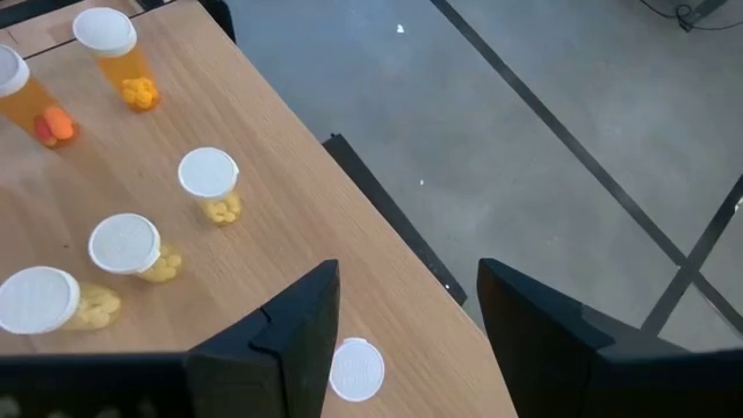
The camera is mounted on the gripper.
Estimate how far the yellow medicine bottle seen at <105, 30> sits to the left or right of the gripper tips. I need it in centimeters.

15.0 centimeters left

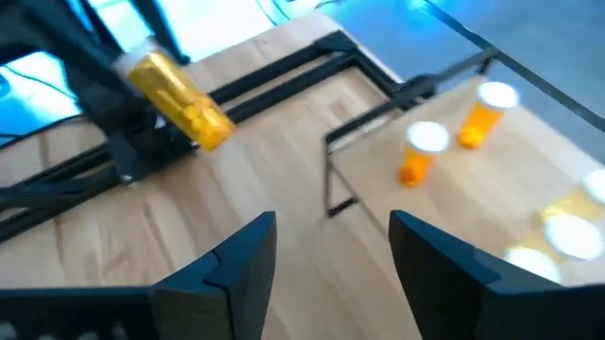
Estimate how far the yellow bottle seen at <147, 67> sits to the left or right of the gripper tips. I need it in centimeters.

9.8 centimeters left

